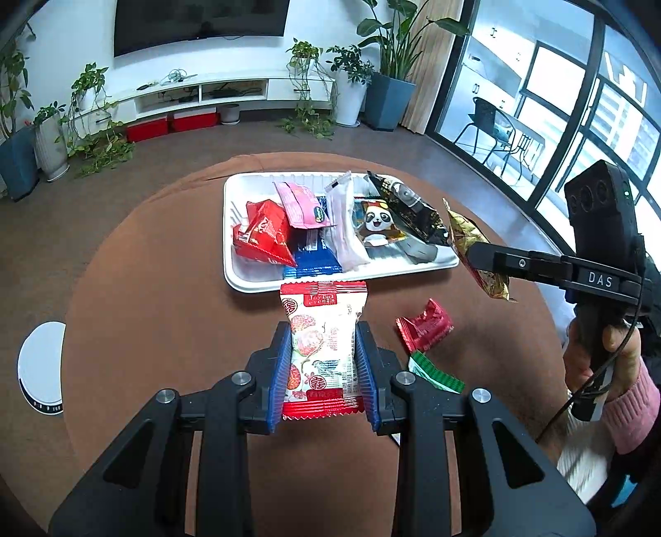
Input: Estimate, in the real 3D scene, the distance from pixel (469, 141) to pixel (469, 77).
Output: Close to 0.72 m.
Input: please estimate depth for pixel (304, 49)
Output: Roughly 1.32 m from the viewpoint.
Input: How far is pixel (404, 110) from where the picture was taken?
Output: It's 1.87 m away.
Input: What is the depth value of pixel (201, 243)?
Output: Somewhere near 0.27 m.
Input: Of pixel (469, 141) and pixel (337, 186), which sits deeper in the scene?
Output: The farther one is pixel (469, 141).
